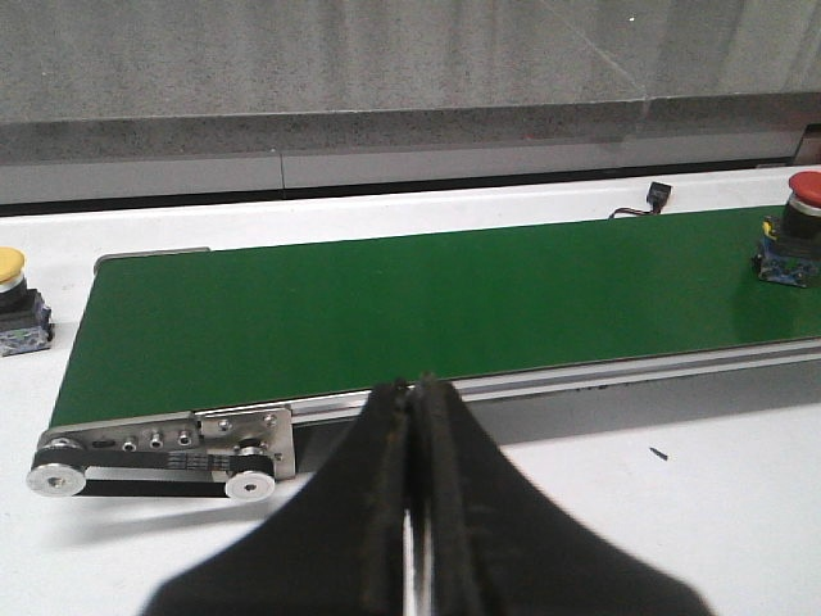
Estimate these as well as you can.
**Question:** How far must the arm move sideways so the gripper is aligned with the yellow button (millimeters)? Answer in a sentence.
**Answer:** Seen from the wrist camera, the yellow button is offset from the fingertips by 272 mm to the left.

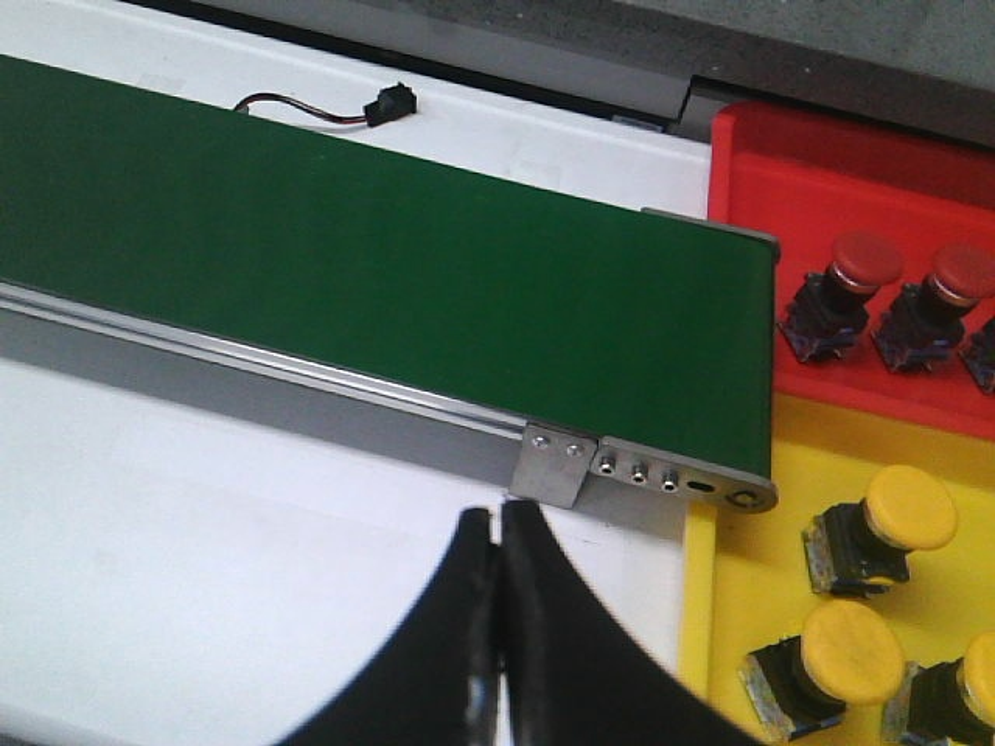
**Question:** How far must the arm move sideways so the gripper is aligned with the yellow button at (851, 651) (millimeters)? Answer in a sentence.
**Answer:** Seen from the wrist camera, the yellow button at (851, 651) is offset from the fingertips by 133 mm to the right.

